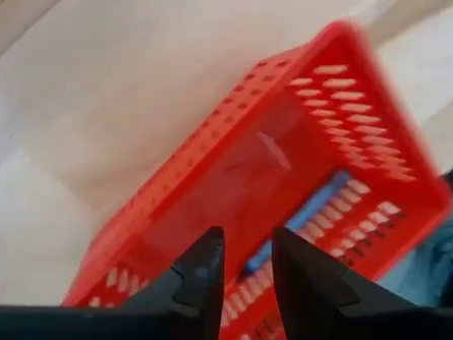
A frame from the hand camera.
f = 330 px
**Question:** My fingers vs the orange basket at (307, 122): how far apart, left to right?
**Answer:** Just about 35 mm right.

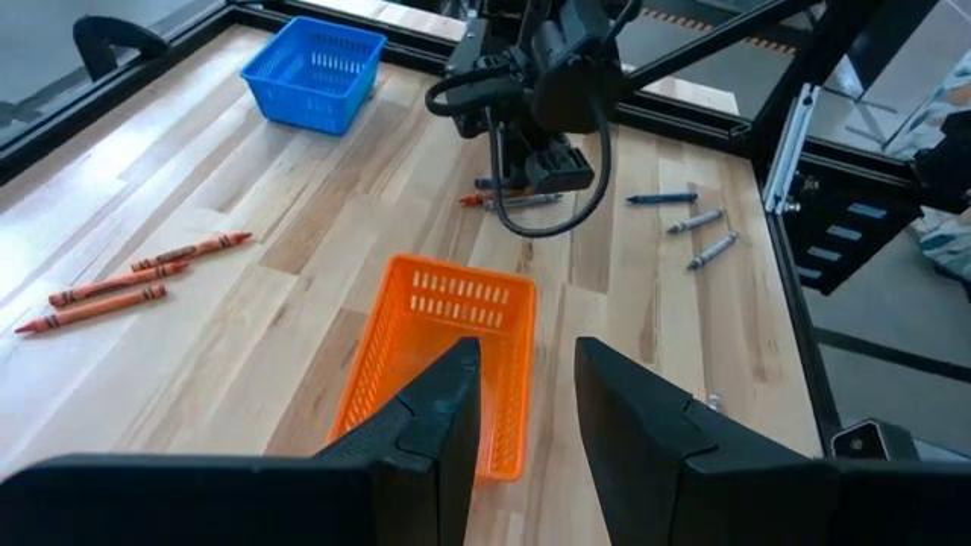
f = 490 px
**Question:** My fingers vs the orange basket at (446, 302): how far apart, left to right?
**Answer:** Just about 45 mm left.

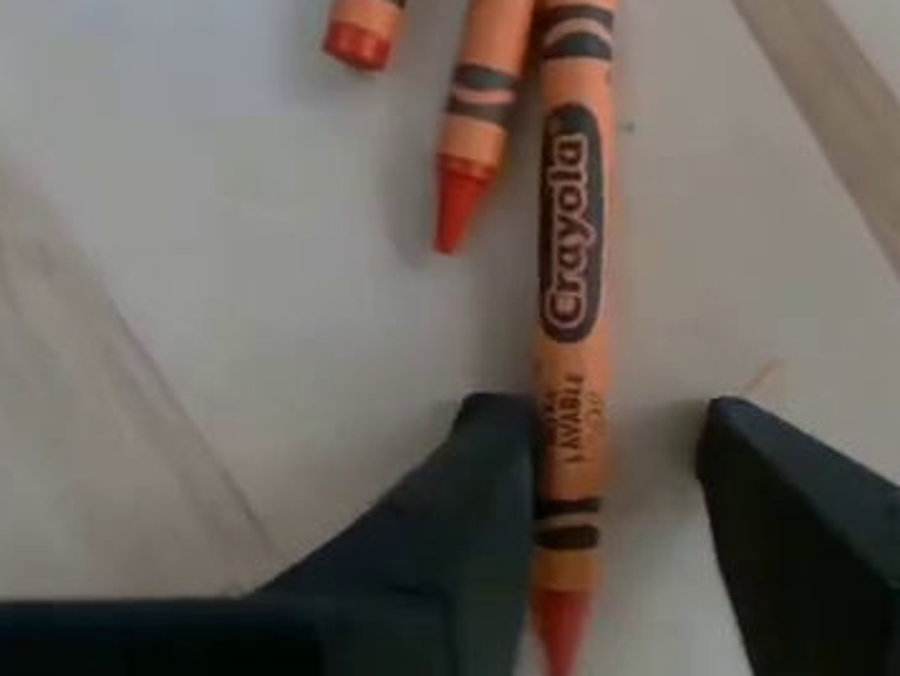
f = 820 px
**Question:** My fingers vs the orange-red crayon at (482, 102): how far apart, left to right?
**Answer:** Just about 19 mm left.

